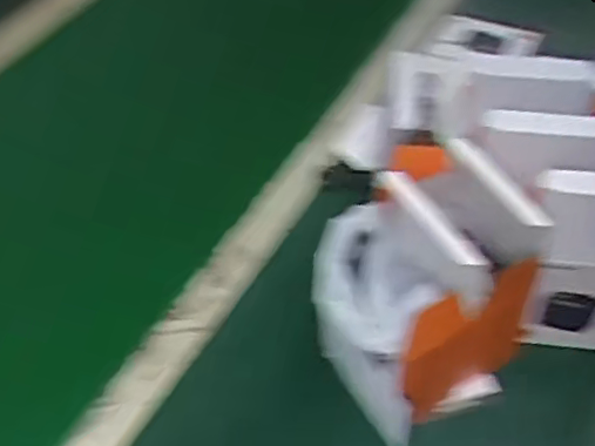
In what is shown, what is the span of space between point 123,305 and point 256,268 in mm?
261

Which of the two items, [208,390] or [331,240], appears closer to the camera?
[331,240]

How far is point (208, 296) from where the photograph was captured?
25.22 inches

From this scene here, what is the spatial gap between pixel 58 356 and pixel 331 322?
1.657 ft

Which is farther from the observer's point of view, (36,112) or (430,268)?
(36,112)

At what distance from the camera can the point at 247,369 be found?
0.597m

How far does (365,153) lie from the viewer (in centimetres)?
73.3

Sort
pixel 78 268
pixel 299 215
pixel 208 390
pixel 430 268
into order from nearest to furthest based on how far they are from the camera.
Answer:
pixel 430 268
pixel 208 390
pixel 299 215
pixel 78 268

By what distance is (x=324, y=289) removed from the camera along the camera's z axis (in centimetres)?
50.0

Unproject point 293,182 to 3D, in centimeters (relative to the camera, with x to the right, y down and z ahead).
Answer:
(-0.3, -4.0, 72.5)

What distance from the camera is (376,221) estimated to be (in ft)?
1.667

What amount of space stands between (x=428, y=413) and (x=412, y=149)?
0.665 ft

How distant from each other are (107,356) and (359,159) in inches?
16.22

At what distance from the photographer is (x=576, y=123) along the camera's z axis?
0.517m

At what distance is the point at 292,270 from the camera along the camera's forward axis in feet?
2.115

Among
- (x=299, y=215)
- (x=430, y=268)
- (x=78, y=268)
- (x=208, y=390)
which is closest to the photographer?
(x=430, y=268)

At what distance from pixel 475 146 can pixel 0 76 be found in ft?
1.268

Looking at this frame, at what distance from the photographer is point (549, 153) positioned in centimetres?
53.3

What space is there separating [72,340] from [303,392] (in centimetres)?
37.8

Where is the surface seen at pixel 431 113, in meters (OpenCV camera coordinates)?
(0.113, -0.093, 0.608)

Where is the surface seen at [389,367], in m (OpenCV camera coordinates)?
(0.062, 0.098, 0.490)

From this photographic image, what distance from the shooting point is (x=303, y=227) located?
68.9cm

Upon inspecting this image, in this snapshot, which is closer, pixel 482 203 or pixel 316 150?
pixel 482 203
